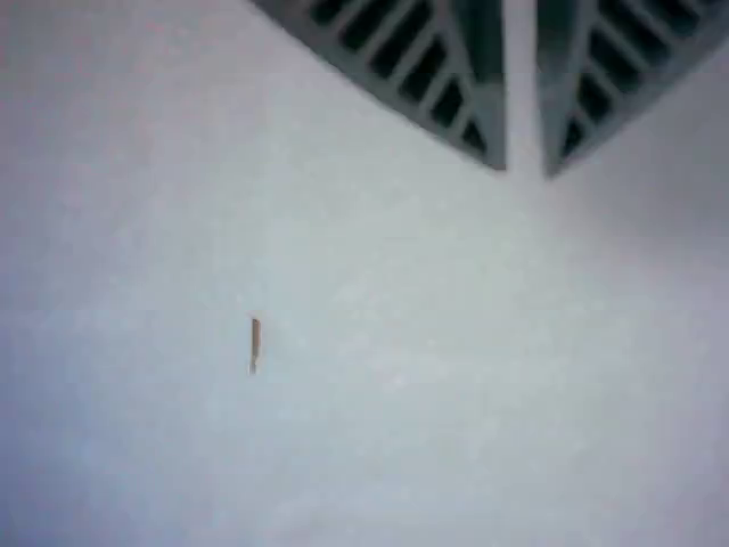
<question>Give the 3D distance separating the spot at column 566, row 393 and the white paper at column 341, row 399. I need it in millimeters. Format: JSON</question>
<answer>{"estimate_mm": 69}</answer>
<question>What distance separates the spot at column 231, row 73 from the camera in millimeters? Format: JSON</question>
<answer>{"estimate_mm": 162}</answer>
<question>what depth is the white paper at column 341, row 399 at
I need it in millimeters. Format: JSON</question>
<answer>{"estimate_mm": 152}</answer>
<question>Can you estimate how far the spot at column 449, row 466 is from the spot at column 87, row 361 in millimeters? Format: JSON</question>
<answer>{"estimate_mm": 108}</answer>
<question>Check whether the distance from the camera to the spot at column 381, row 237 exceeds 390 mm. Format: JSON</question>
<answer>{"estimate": false}</answer>
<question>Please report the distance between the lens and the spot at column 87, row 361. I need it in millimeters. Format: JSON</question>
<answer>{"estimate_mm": 147}</answer>
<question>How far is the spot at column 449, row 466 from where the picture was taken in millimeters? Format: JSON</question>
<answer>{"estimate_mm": 152}</answer>
